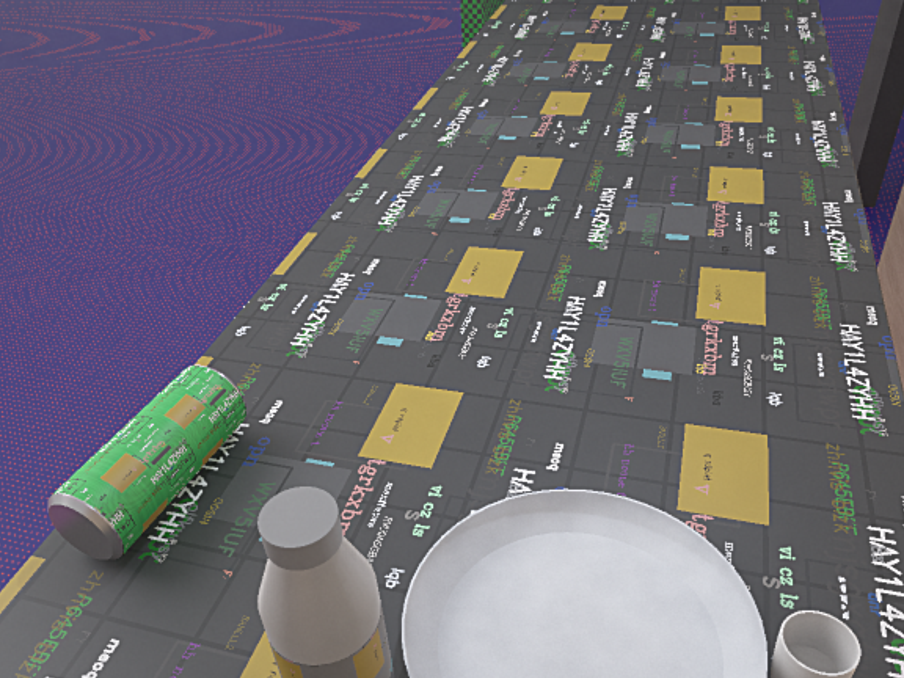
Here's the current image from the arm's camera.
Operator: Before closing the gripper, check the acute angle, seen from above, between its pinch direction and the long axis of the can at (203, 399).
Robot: ~66°.
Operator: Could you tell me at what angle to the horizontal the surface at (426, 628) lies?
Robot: ~34°.
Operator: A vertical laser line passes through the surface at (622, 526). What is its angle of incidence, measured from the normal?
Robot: ~36°.
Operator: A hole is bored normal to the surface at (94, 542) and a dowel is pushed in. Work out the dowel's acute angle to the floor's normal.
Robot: ~90°.
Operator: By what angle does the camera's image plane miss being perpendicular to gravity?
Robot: ~54°.
